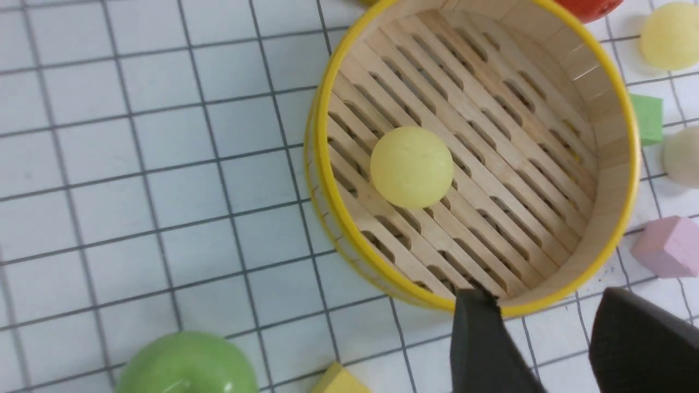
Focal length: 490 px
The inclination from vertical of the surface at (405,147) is 74°.
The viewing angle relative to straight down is 14°.
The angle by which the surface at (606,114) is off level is 87°.
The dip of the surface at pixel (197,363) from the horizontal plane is 22°.
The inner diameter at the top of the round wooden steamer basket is 209 mm.
